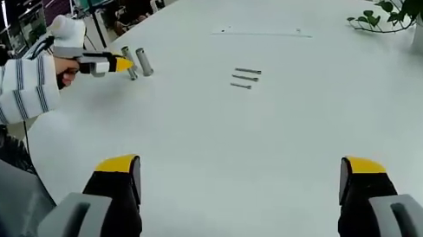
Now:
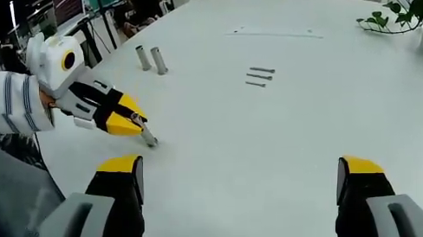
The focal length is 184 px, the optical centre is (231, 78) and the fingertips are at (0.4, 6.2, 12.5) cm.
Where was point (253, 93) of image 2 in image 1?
[240, 94]
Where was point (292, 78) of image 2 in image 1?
[280, 78]
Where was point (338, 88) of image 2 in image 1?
[327, 89]
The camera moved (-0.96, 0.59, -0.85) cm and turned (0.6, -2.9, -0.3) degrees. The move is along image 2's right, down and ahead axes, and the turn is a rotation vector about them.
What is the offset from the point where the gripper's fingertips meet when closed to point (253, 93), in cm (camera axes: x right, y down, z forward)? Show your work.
Same point in image 1: (240, 94)
Lens distortion: small
With the camera's turn undone = (240, 94) rotated by (-0.6, 2.9, 0.3) degrees = (249, 96)
Disparity in x = 249 - 253 = -4 px, too small to triangulate
Depth by eye ≈ 31.7 cm
Right of the camera = (x - centre x) · depth / focal length = (253 - 231) · 31.7 / 184 = 3.8 cm
Down from the camera = (y - centre y) · depth / focal length = (93 - 78) · 31.7 / 184 = 2.6 cm
From the fingertips = (right, down, depth) - fingertips = (3.8, 2.6, 31.7) - (0.4, 6.2, 12.5) = (3.4, -3.6, 19.2) cm
Between the fingers? no
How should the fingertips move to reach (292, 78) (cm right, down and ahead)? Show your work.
Same point in image 1: (280, 78)
Lens distortion: small
With the camera's turn undone = (280, 78) rotated by (-0.6, 2.9, 0.3) degrees = (290, 80)
Disparity in x = 290 - 292 = -2 px, too small to triangulate
Depth by eye ≈ 33.4 cm
Right of the camera ≈ 11.5 cm
Down from the camera ≈ 0.0 cm
From the fingertips = (right, down, depth) - fingertips = (11.5, 0.0, 33.4) - (0.4, 6.2, 12.5) = (11.1, -6.2, 20.9) cm
Between the fingers? no
